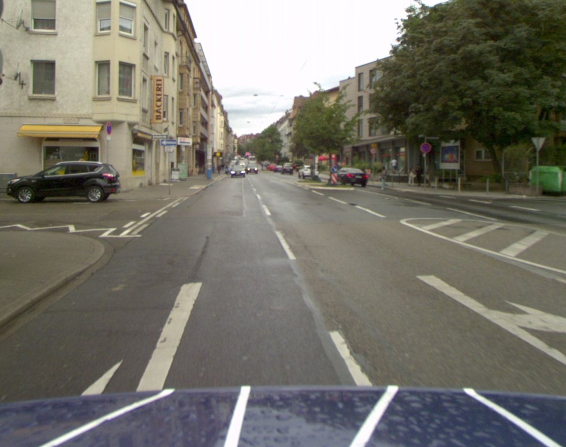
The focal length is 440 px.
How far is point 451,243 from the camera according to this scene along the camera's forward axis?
30.8 feet

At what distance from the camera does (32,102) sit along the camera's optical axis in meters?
19.9

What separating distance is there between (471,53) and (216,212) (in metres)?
17.6

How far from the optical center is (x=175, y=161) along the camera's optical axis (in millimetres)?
36878

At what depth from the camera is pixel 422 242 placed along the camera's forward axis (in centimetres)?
951

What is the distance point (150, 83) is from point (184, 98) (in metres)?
13.2

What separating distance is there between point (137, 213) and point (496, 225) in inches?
431

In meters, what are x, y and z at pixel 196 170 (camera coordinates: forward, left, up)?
(50.77, 10.58, 6.41)

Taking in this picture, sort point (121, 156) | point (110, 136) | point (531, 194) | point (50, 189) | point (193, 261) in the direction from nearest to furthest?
point (193, 261) < point (50, 189) < point (110, 136) < point (121, 156) < point (531, 194)

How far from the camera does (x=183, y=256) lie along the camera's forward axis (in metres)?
8.12

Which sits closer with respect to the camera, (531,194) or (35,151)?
(35,151)

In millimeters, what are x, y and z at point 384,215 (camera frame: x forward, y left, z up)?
(13947, -3059, 302)

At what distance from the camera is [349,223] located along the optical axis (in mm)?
12310

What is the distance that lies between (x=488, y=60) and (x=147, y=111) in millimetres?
19740

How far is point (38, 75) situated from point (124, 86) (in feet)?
14.3

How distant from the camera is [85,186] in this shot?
17.0 meters

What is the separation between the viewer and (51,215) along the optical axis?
1378 cm

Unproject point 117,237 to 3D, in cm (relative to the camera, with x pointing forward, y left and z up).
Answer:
(1002, 394, -31)

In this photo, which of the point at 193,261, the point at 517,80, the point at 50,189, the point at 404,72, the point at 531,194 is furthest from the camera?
the point at 404,72

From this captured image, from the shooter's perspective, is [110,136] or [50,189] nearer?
[50,189]

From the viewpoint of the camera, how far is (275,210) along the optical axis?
15.6 meters

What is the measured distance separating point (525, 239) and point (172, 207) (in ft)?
37.3

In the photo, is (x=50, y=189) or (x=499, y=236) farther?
(x=50, y=189)
